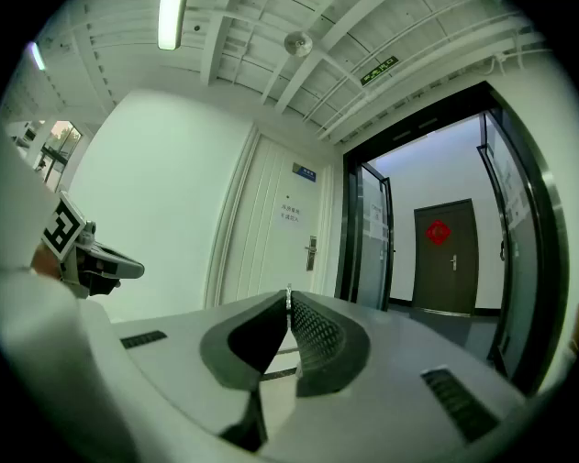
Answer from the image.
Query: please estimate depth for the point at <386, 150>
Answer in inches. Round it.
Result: About 52 in from the camera.
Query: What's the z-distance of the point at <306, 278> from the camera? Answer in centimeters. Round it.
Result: About 126 cm.
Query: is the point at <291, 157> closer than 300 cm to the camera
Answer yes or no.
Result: yes
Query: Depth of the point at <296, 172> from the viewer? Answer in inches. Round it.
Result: 52 in from the camera.
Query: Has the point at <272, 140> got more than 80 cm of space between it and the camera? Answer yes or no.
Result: yes
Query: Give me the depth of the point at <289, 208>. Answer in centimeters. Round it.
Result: Its depth is about 123 cm.
